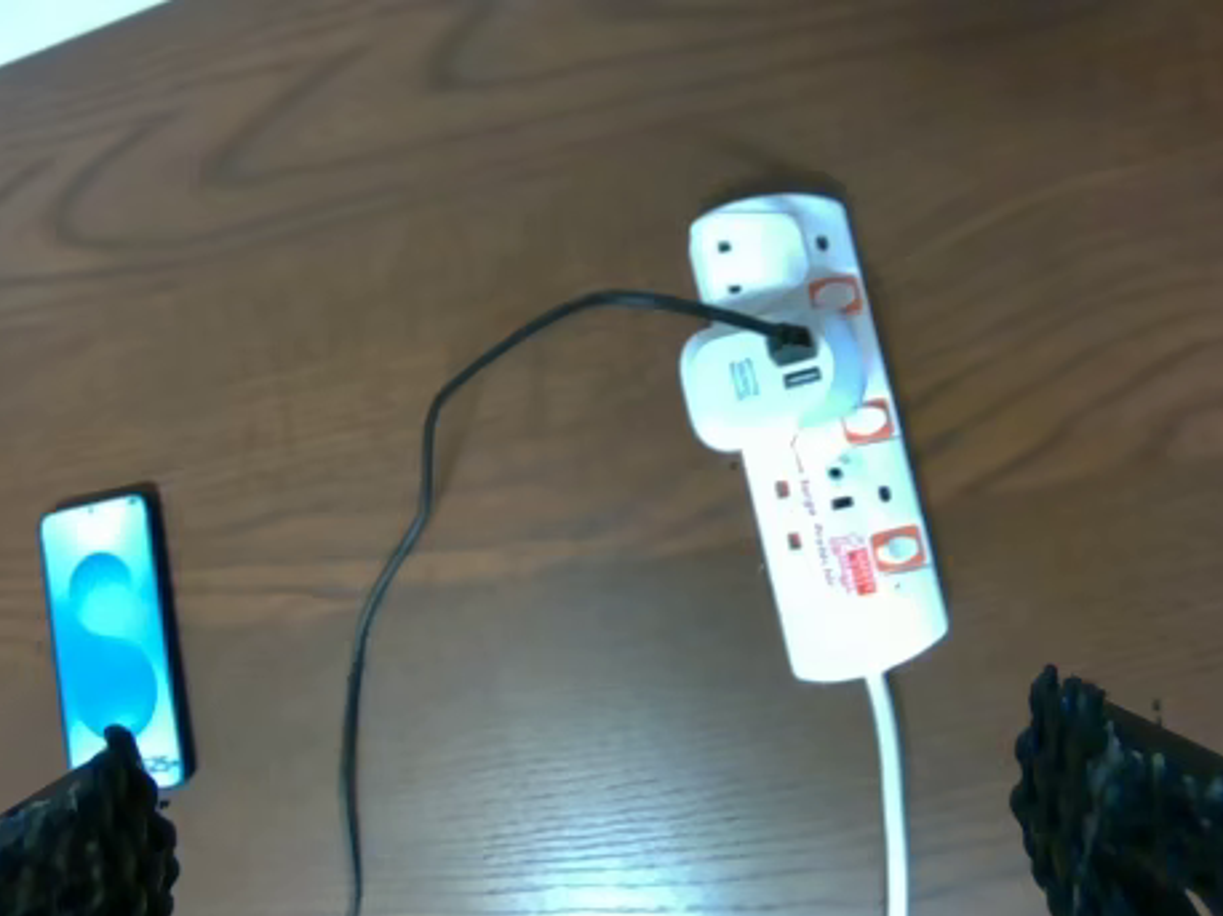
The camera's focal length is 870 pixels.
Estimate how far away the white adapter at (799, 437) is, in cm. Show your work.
Actual span ≈ 20.6 cm
Edges: (738, 201), (862, 676)
Span in the image = √((862 - 738)² + (676 - 201)²) = 491 px
Distance = focal length · actual span / span in the image = 870 · 20.6 / 491 = 36.5 cm
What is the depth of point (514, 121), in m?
0.430
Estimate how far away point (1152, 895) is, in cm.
6.7
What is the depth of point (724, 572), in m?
0.395
